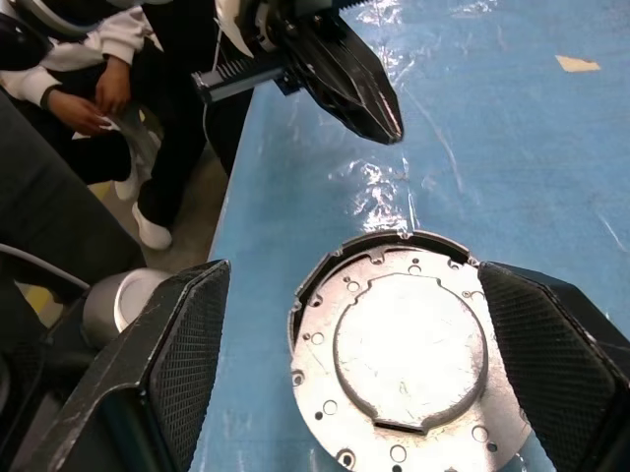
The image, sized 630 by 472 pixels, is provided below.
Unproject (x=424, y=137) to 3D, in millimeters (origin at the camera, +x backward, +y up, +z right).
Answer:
(-292, 77, 85)

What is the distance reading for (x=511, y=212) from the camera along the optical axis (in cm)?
23.1

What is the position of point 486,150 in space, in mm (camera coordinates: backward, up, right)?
(-269, 62, 121)

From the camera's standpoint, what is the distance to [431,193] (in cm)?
25.5

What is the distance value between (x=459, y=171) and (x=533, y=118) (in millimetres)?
79

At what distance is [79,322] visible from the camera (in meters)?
0.350

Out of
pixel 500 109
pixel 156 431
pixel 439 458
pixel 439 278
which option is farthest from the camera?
pixel 500 109

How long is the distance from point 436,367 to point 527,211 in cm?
15.2

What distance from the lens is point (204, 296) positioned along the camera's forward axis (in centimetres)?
8.3

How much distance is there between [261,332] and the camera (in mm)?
216

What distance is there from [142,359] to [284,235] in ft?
0.655

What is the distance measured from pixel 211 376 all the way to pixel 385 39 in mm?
411

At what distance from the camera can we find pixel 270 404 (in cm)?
19.0

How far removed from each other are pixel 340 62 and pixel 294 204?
124 mm

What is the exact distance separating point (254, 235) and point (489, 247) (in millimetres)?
147

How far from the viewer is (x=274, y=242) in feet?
0.848

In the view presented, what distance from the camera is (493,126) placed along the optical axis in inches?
11.23

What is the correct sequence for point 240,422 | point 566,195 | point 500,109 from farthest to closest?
point 500,109, point 566,195, point 240,422

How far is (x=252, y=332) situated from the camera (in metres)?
0.217

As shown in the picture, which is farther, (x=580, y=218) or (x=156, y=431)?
(x=580, y=218)

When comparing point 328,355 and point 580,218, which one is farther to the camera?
point 580,218

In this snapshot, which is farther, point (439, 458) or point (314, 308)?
point (314, 308)

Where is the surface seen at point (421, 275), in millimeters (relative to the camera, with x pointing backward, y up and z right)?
(-146, -13, 41)
